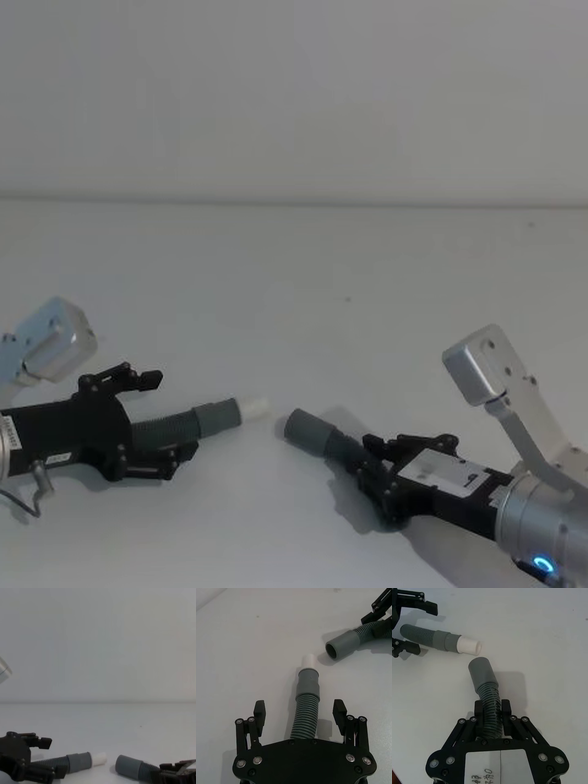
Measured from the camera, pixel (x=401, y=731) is 7.0 inches away.
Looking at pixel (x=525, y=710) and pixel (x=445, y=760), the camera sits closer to pixel (x=445, y=760).
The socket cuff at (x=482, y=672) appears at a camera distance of 7.1 inches.
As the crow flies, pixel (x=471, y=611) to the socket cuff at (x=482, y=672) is 5.3 inches.
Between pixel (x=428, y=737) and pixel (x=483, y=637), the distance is 5.9 inches.
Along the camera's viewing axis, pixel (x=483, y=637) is 9.0 inches out.
